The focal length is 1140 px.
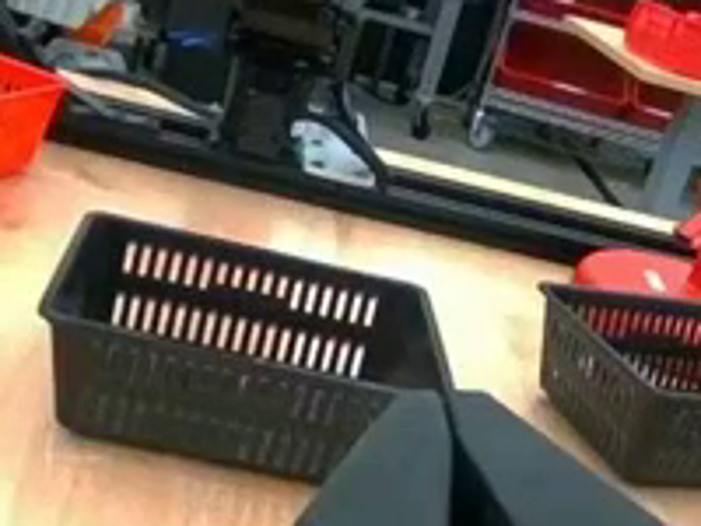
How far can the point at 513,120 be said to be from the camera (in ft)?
14.162

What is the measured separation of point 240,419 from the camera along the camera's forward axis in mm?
415

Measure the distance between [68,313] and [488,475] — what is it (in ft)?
1.205

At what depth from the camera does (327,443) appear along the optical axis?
16.59 inches

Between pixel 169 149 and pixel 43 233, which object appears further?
pixel 169 149

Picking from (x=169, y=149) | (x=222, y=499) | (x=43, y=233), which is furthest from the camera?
(x=169, y=149)

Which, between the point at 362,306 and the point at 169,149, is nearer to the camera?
the point at 362,306

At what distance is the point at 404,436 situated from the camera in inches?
3.65

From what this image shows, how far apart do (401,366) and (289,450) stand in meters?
0.088

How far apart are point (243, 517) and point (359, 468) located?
1.088 ft

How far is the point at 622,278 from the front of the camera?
27.31 inches

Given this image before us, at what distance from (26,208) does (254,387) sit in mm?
260

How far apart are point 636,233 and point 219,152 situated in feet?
1.000

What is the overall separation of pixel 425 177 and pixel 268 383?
0.423m

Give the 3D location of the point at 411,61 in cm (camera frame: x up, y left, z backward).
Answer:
(78.6, -23.5, -445.6)

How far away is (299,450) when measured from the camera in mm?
423

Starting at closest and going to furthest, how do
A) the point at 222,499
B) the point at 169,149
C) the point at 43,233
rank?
the point at 222,499 < the point at 43,233 < the point at 169,149

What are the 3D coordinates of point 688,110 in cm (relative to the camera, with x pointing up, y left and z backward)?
(37.1, -82.2, -279.1)

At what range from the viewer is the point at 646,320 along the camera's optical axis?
589mm

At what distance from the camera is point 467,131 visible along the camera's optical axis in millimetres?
4269

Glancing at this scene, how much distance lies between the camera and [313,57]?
2.395ft

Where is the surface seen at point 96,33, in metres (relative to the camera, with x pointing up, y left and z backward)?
(0.571, 0.635, -2.821)

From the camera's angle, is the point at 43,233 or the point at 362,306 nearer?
the point at 362,306
